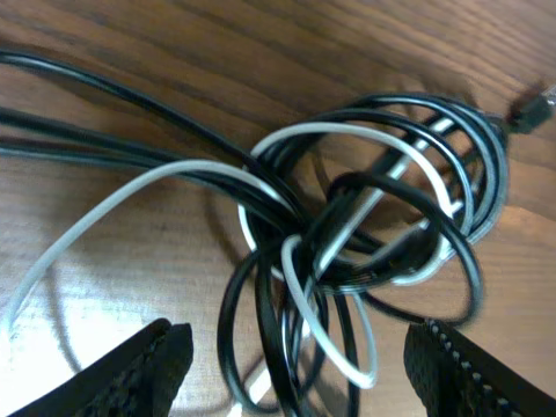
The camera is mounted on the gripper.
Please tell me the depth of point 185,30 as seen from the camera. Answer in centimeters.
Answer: 13.4 centimeters.
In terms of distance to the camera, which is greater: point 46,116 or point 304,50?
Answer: Point 304,50.
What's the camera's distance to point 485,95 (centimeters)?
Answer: 19.0 centimeters.
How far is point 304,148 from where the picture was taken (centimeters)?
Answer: 14.5 centimeters.
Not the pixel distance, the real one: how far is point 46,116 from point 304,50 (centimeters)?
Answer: 9.5 centimeters.
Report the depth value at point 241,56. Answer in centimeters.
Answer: 14.2 centimeters.
